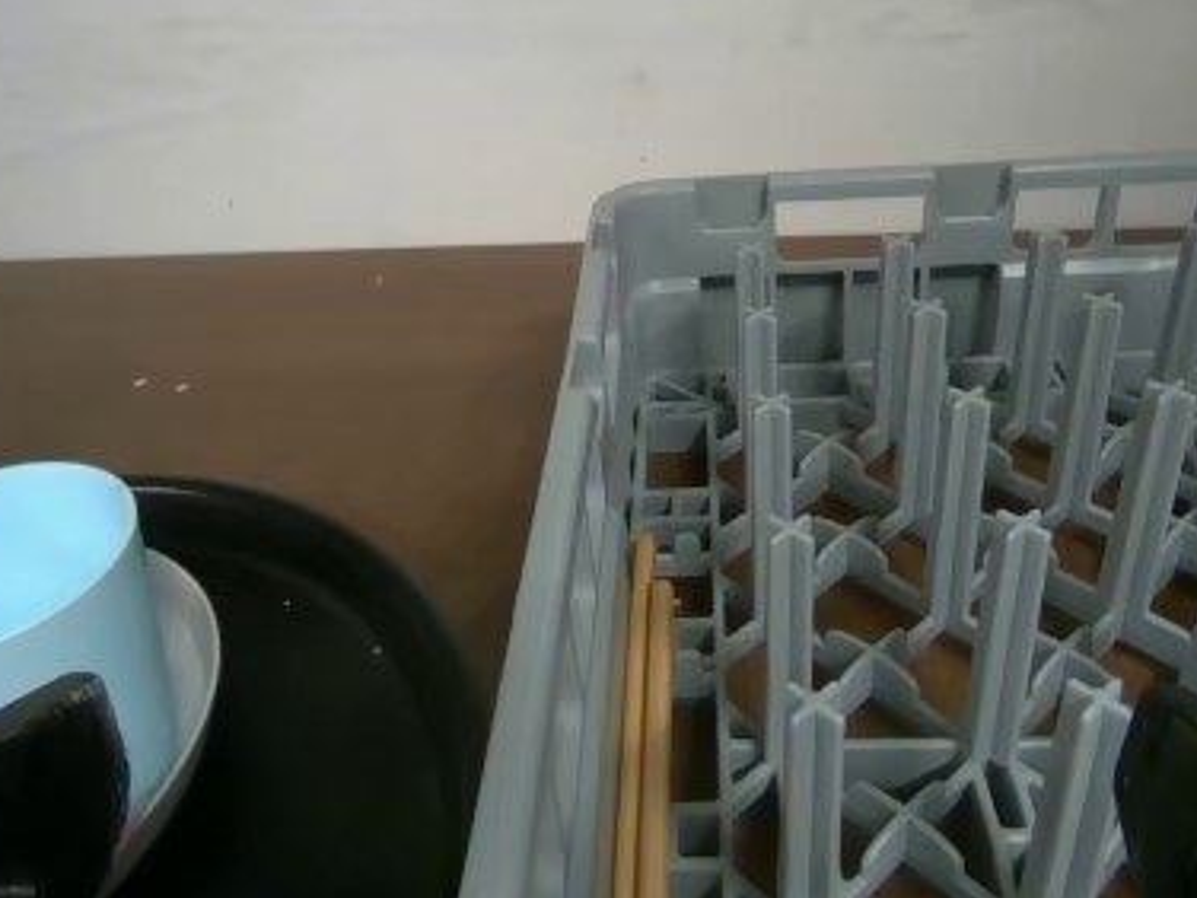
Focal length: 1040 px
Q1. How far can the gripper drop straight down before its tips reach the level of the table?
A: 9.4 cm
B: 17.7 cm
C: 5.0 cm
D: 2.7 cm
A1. B

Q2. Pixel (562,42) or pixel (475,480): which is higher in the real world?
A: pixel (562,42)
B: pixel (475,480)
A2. A

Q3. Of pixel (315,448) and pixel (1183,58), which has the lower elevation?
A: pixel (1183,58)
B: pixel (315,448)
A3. B

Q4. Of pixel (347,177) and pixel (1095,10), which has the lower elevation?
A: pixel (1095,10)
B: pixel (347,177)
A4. B

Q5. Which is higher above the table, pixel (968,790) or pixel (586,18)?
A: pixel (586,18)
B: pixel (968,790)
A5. A

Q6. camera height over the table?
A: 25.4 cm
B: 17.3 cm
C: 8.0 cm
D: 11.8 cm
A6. A

